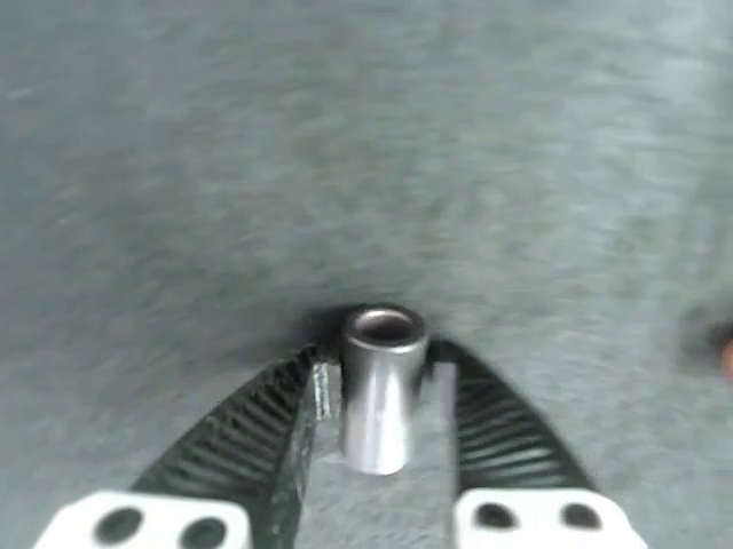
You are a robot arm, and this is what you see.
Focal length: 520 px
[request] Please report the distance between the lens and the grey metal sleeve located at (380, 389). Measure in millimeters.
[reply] Around 117 millimeters.
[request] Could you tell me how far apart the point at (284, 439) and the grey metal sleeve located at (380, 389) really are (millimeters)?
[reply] Close to 28 millimeters.
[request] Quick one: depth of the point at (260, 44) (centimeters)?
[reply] The camera is 10 centimeters from the point at (260, 44).
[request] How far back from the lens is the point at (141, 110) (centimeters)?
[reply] About 11 centimeters.
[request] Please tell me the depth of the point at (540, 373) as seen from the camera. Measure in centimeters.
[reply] About 14 centimeters.
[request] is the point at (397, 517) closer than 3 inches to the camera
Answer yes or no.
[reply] no
